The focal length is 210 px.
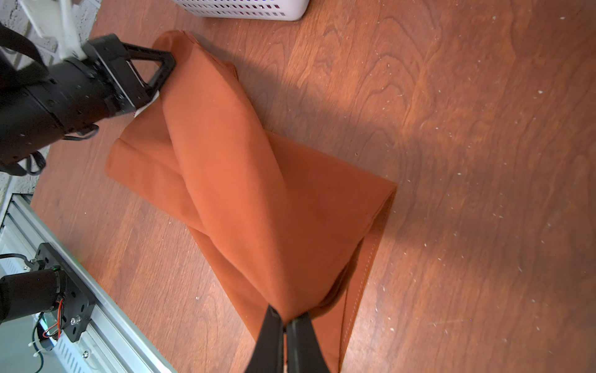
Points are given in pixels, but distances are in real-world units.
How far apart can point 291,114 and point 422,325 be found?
22.7 centimetres

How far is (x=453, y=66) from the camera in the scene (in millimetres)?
189

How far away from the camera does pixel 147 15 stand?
374mm

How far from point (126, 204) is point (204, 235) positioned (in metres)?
0.182

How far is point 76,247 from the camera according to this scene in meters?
0.364

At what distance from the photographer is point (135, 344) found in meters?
0.287

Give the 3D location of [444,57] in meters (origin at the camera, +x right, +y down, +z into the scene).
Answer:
(0.144, -0.110, 0.193)

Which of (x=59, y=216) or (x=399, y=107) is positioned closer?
(x=399, y=107)

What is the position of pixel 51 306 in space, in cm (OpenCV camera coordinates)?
(-38.3, 18.2, 33.4)

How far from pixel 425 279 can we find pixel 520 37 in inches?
8.07

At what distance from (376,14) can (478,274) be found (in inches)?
9.82

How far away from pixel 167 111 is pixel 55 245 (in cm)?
36.8

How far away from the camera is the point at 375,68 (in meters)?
0.215

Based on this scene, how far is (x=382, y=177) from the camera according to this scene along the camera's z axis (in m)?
0.199

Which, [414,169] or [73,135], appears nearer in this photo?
[414,169]

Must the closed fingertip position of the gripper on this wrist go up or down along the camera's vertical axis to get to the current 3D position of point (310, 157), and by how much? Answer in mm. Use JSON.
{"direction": "up", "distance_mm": 77}

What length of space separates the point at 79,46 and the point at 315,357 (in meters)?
0.329

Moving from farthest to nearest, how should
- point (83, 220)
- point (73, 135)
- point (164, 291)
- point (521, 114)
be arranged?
point (83, 220)
point (164, 291)
point (73, 135)
point (521, 114)

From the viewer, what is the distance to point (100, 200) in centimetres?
35.5

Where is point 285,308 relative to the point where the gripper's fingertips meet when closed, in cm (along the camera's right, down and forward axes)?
(-0.2, -0.7, -1.6)

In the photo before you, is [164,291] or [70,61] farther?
[164,291]

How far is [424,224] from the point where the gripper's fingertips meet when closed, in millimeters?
147

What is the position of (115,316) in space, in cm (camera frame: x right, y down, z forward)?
(-25.6, 18.1, 30.6)

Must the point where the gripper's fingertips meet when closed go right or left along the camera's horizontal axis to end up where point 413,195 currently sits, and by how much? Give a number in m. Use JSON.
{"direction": "right", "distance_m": 0.111}

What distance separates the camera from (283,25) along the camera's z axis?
26.4 cm

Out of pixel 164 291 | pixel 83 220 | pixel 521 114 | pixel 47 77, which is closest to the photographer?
pixel 521 114

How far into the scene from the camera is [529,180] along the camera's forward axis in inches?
6.34
